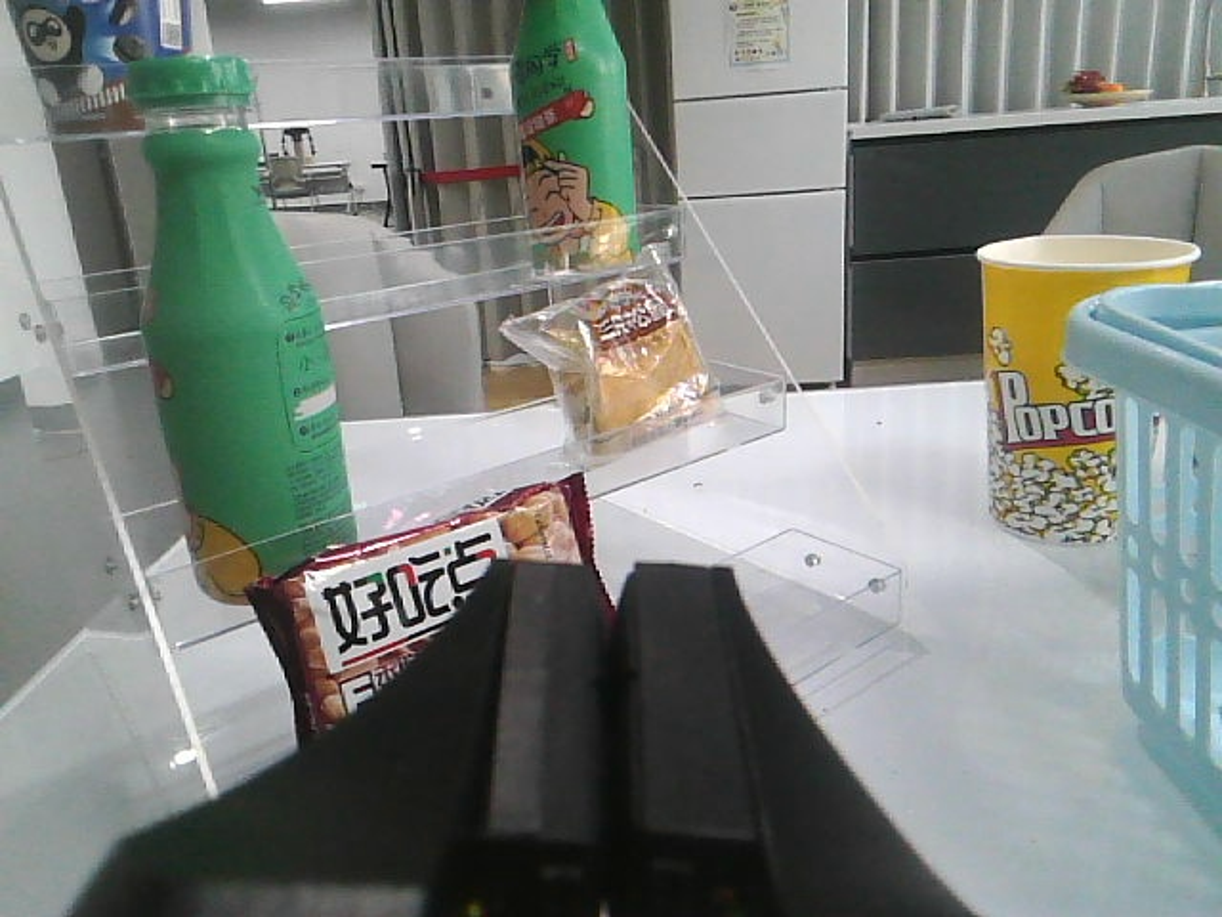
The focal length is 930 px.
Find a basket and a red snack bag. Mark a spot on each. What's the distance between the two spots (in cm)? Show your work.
Basket: at (1148, 342), depth ≈ 32.5 cm
Red snack bag: at (350, 616), depth ≈ 33.9 cm
Gap in the image plane ≈ 29.6 cm
Depth gap = 33.9 − 32.5 = 1.4 cm
Straight-line distance = √(gap in the image plane² + depth gap²) = √(29.6² + 1.4²) = 29.6 cm
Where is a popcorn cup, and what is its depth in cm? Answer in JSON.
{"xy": [1051, 411], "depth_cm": 55.8}
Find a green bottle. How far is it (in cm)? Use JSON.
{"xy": [231, 316], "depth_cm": 34.1}
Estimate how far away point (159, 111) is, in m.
0.326
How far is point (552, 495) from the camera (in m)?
0.397
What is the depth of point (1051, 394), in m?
0.555
